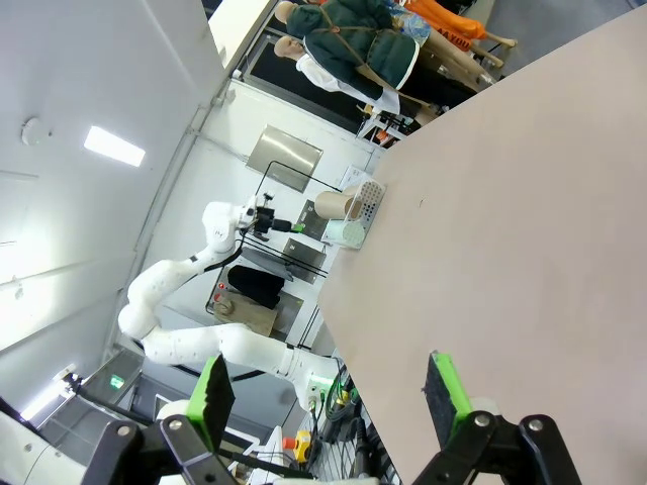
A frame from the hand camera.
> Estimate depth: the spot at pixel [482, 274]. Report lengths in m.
0.41 metres
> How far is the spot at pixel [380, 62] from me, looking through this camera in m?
1.81 metres
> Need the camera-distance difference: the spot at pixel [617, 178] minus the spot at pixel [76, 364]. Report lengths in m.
-2.75 metres
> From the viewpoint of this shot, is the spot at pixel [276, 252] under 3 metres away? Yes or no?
No
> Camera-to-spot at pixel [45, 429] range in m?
2.36 metres
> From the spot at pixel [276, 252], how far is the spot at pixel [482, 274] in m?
3.94 metres
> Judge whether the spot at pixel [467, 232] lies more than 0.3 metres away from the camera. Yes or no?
Yes
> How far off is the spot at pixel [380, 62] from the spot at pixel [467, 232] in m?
1.69 metres
